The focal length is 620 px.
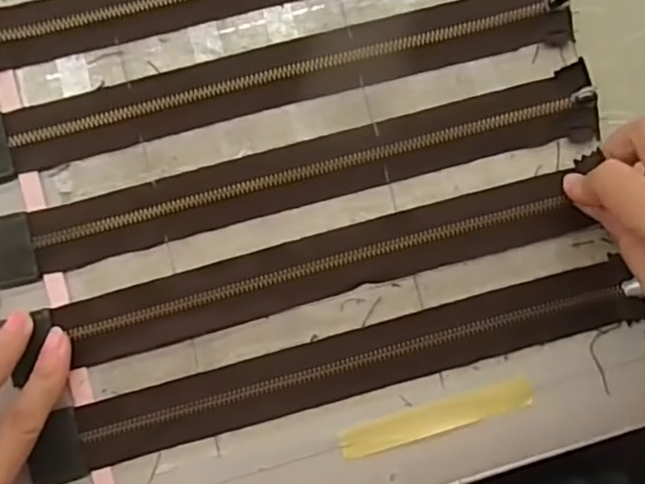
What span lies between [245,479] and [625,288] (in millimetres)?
215

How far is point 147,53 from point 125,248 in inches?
3.99

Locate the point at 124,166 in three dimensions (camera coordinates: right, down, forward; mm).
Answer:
(-101, -39, 318)

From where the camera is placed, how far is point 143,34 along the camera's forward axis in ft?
1.054

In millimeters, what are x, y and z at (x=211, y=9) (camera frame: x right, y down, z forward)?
(-58, -121, 321)

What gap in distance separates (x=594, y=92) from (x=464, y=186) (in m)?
0.082

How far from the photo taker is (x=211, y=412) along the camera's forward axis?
31.7 centimetres

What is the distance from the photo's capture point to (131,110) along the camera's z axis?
0.319 metres

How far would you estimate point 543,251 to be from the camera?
12.63 inches

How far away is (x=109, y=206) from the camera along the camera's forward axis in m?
0.319

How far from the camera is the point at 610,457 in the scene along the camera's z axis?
0.457 meters

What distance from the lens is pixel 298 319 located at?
31.9cm

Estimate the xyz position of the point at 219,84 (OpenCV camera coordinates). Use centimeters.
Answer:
(-5.3, -8.2, 32.1)

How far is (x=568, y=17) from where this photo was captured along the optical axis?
31.9 cm

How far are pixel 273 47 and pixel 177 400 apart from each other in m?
0.187

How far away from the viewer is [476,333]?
0.316m

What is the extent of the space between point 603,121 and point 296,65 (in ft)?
0.529

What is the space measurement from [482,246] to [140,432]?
0.198m
